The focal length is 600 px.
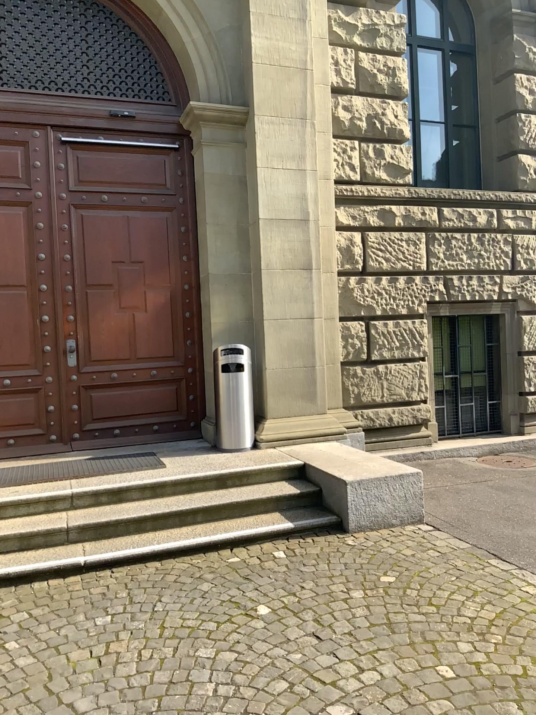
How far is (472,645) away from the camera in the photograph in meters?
2.85

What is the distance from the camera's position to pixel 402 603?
130 inches

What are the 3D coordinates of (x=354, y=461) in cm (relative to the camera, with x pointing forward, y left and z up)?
(497, -73, -93)

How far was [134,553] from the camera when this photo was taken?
407 centimetres

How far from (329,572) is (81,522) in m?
1.89

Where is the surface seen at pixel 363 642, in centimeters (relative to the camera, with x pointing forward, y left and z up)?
(293, -47, -144)

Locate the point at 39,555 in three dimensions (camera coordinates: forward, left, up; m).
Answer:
(4.00, 1.53, -1.38)

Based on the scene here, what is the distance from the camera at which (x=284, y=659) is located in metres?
2.82

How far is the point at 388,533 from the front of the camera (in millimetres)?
4492

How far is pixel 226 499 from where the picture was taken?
4801mm

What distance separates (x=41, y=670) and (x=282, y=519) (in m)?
2.15

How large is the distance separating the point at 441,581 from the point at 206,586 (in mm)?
1414

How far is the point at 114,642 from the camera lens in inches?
120

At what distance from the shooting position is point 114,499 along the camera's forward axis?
15.5 ft

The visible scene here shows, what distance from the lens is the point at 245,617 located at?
323 centimetres
